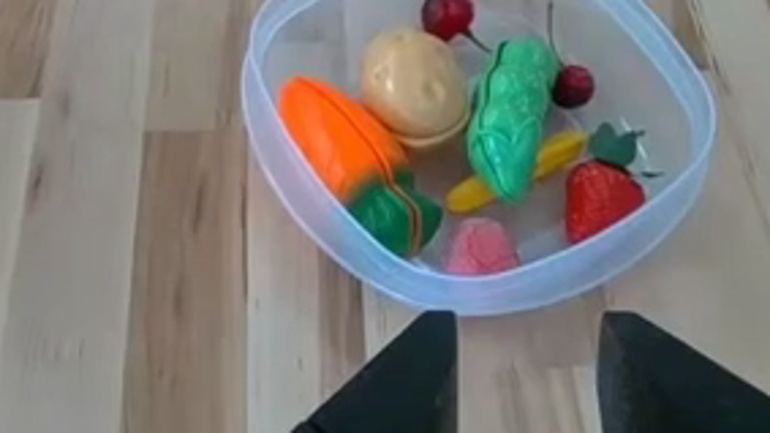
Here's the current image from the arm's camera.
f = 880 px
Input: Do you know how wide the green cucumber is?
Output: roughly 2.9 centimetres
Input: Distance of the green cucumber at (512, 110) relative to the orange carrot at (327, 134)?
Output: roughly 7.3 centimetres
